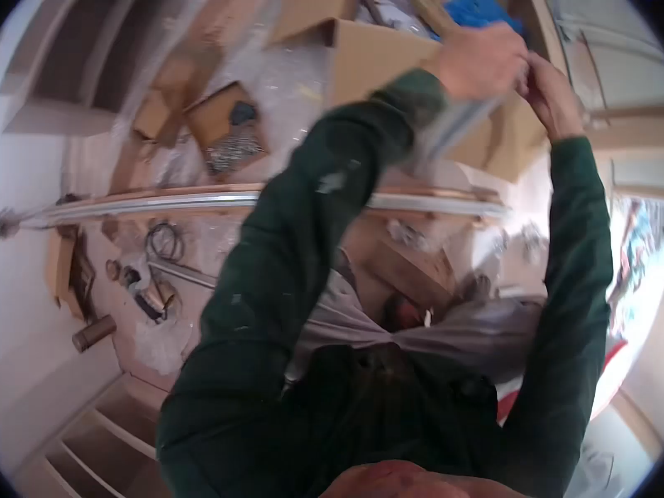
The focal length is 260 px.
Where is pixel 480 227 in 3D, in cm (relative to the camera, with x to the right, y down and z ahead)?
(39.8, -5.7, 60.0)

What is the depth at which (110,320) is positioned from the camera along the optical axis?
2.468 ft

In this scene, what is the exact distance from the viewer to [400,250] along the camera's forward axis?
0.649 metres

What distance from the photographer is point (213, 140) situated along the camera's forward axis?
0.597 m

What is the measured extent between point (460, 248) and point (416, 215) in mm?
158

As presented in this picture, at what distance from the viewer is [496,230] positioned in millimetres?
597

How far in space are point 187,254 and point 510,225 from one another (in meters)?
0.954

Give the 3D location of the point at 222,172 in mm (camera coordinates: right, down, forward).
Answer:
(-291, -206, 619)

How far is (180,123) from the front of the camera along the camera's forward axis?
52.8 cm

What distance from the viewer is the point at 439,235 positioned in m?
0.611

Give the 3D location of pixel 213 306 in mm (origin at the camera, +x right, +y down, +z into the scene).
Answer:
(-98, 48, 194)

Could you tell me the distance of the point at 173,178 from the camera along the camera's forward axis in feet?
2.008

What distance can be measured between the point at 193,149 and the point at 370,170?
1.943 ft

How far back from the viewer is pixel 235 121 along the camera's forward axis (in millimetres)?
585

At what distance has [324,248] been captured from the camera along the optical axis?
246 mm
